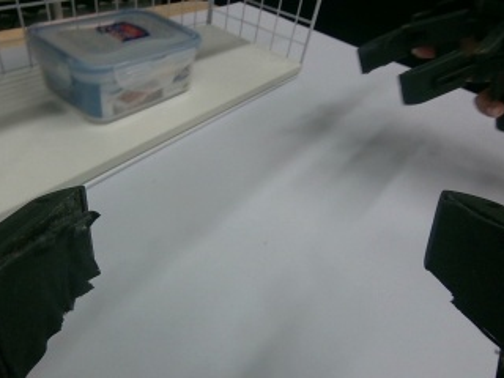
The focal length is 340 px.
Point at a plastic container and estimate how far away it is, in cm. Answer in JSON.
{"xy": [114, 57], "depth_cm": 25.4}
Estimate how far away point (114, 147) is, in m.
0.258
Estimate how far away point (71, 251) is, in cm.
7.9
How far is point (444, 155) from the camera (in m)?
0.348
